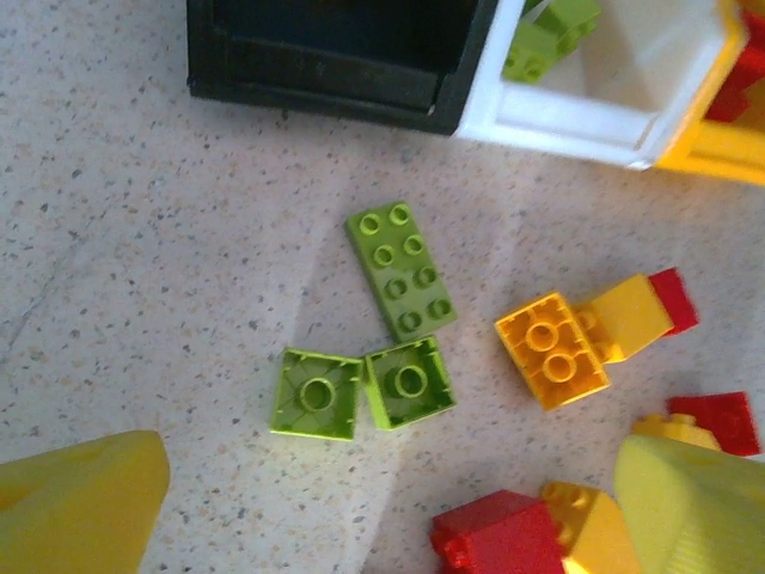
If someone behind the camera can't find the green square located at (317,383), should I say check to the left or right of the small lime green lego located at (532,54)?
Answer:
Left.
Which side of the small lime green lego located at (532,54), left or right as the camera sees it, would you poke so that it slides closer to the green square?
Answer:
Right.
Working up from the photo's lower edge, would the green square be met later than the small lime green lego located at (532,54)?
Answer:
No.
